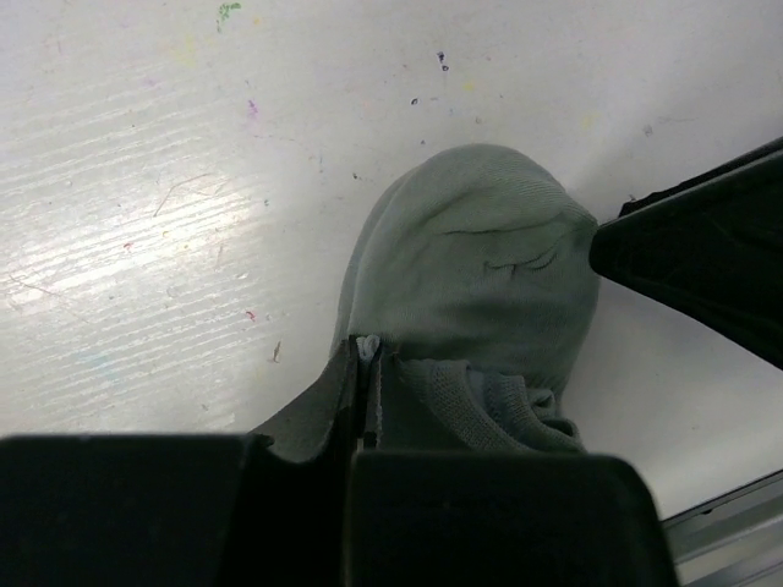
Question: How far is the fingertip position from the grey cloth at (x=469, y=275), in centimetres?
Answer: 3.9

